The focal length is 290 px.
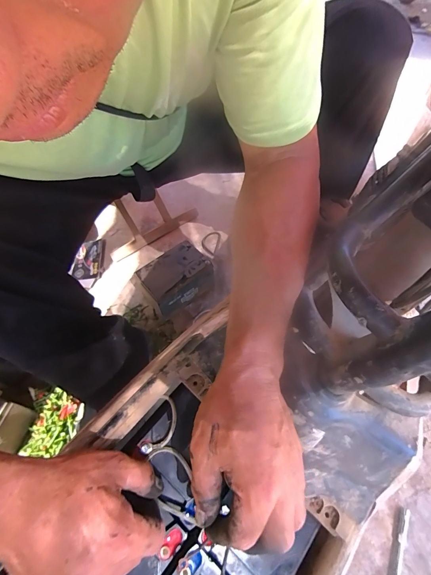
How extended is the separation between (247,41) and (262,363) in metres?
0.249

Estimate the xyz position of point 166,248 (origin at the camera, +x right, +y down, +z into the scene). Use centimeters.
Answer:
(-13.7, -11.1, 80.7)

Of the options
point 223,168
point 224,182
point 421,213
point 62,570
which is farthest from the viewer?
point 224,182

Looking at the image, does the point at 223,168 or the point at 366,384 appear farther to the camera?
the point at 223,168

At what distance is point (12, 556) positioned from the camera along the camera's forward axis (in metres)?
0.193

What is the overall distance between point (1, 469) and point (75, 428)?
375 millimetres

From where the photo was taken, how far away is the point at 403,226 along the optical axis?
0.344m

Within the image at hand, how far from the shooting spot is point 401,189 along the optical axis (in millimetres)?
251

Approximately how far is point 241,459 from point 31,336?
0.242m

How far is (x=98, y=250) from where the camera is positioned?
2.618 feet

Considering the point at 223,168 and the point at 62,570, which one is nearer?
the point at 62,570

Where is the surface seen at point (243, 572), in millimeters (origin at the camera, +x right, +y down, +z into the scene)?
(26, 269, 271)

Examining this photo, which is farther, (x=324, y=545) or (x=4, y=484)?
(x=324, y=545)

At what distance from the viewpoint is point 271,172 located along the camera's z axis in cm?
29.0

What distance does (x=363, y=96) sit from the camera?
13.98 inches

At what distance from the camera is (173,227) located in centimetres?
83.2

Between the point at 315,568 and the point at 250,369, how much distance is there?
213 mm

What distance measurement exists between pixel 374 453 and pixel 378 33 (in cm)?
44.5

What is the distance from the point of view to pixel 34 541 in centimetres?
19.2

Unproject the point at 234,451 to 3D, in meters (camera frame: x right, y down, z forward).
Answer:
(0.013, 0.114, 0.199)

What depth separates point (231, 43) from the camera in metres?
0.222

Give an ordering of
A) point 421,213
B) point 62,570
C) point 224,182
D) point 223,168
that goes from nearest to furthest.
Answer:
1. point 62,570
2. point 421,213
3. point 223,168
4. point 224,182

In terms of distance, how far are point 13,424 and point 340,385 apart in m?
0.546
